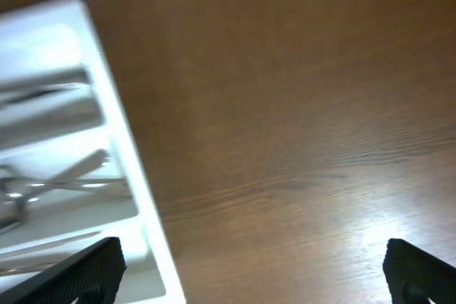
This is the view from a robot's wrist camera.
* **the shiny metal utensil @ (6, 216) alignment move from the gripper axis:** 302 mm left, 140 mm down
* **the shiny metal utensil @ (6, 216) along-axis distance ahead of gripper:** 196 mm
